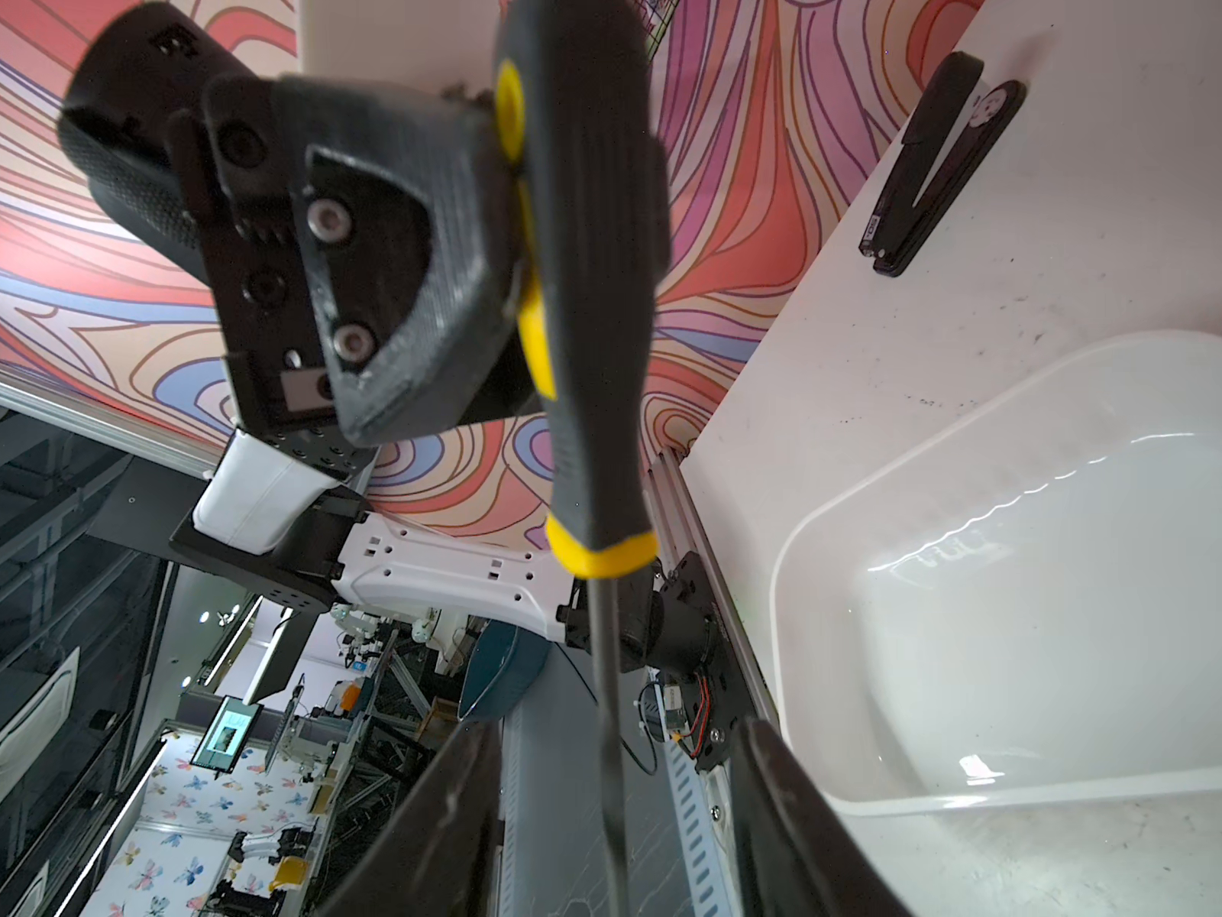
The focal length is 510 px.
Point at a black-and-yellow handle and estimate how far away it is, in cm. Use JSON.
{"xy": [580, 141], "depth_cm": 5.9}
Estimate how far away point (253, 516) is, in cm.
35.8
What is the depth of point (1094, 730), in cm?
23.3
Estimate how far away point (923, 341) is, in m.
0.41
